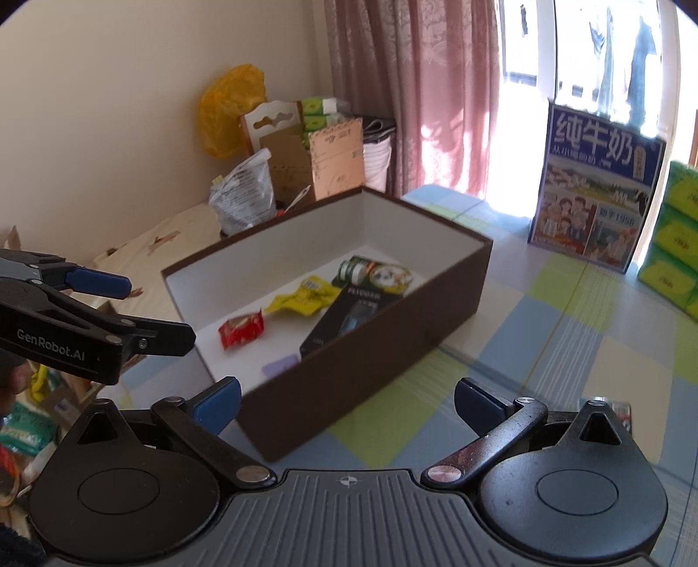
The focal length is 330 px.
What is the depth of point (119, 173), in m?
1.195
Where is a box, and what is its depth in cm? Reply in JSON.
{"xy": [236, 276], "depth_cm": 43.7}
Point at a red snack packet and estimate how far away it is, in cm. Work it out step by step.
Pixel: (241, 329)
Edge pixels: (237, 316), (246, 342)
Span in the image = sqrt((246 - 237)**2 + (342 - 316)**2) = 28 px
Actual span ~ 3.6 cm
Depth = focal length * actual span / span in the image = 330 * 3.6 / 28 = 42.4 cm
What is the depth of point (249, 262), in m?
0.441
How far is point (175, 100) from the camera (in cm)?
121.5
